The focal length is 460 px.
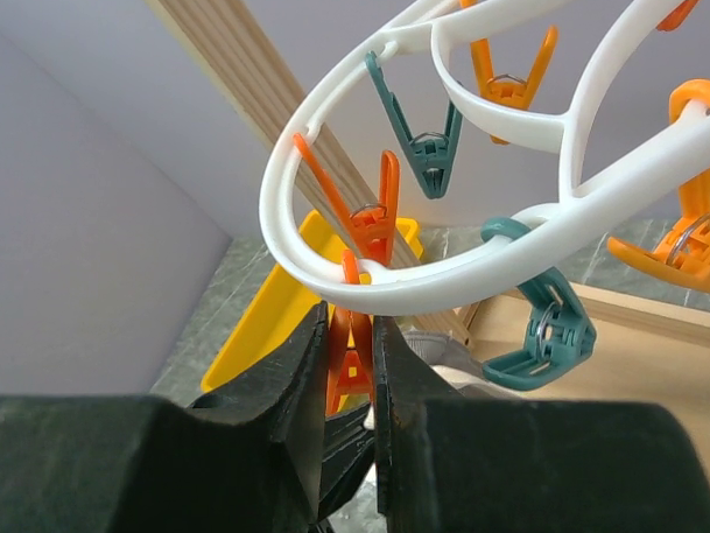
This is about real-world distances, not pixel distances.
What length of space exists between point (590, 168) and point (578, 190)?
0.53 metres

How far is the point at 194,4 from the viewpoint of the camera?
0.26 meters

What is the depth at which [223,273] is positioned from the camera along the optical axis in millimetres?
1000

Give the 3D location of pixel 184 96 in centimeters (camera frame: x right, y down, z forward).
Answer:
(-26.6, -26.6, 71.6)

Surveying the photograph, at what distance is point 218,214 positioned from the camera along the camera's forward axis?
1.01m

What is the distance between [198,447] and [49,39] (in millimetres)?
888

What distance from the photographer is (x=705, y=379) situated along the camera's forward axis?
0.45 meters

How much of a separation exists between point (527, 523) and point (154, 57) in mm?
774

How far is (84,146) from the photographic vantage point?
2.706 feet

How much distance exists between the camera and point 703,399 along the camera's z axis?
44.4cm

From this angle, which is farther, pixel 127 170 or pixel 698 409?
pixel 127 170

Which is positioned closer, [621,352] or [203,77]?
[621,352]

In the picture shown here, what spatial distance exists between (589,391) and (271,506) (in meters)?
0.53

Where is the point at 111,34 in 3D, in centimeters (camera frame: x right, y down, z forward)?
(-34.9, -33.3, 65.5)

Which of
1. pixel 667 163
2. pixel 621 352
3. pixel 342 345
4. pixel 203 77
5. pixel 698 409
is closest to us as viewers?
pixel 667 163

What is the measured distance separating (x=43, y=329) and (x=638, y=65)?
3.015 feet

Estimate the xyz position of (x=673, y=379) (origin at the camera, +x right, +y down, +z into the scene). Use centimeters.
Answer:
(33.2, 11.8, 46.6)

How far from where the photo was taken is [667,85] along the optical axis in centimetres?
44.4

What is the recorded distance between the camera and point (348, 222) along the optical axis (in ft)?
0.63

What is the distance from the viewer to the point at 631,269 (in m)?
0.56

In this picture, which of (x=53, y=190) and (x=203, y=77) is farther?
(x=53, y=190)

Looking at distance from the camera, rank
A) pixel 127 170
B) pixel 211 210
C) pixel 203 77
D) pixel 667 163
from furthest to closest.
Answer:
pixel 211 210
pixel 127 170
pixel 203 77
pixel 667 163

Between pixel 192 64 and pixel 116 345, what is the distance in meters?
0.53
